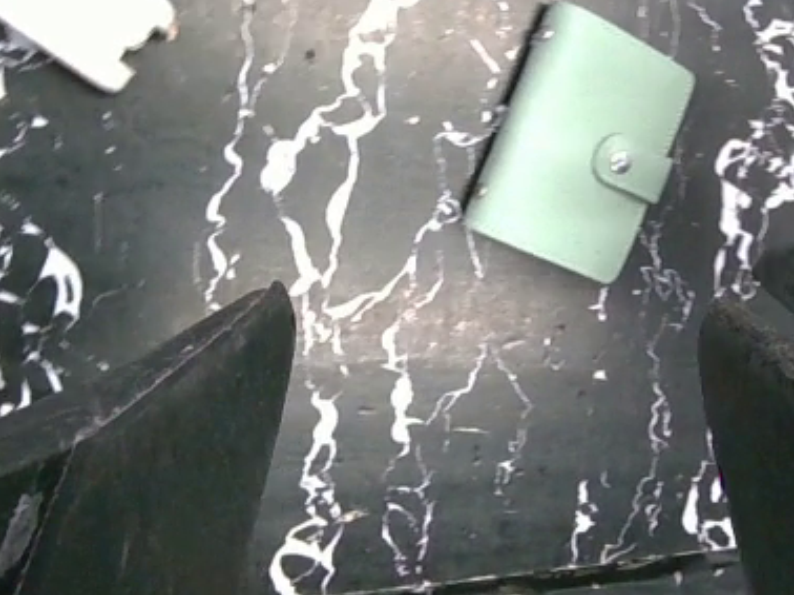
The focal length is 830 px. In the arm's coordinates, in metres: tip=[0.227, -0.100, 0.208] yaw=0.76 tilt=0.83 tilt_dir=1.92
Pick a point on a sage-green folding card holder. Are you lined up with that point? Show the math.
Sage-green folding card holder: pixel (574, 169)
Where the gripper would land if lowered vertically: (303, 197)
Error right in the image ≈ 0.114 m
Error up in the image ≈ 0.009 m
Image right, in the arm's axes = (cos(yaw), sin(yaw)) = (cos(0.76), sin(0.76)) = (0.725, 0.689)
Image up, in the arm's axes = (-sin(yaw), cos(yaw)) = (-0.689, 0.725)
Move = error right × image right + error up × image up = 0.114 × (0.725, 0.689) + 0.009 × (-0.689, 0.725) = (0.076, 0.085) m
Goal = tip + move = (0.227, -0.100) + (0.076, 0.085) = (0.303, -0.015) m
Length of the move = √(0.076² + 0.085²) = 0.114 m
Lined up (within 0.02 m)? 0.114 ≥ 0.02, so no
